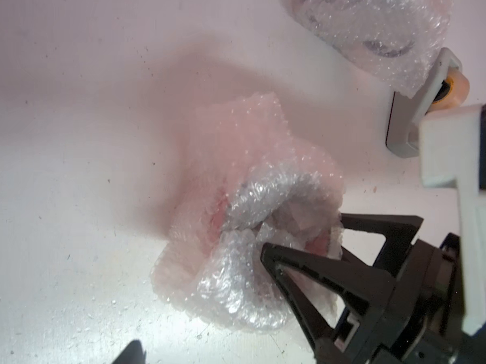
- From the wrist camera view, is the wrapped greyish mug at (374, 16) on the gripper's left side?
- No.
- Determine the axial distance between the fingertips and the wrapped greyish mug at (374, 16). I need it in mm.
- Still 199 mm.
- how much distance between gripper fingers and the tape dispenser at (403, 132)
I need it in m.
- Around 0.35 m to the tape dispenser at (403, 132).
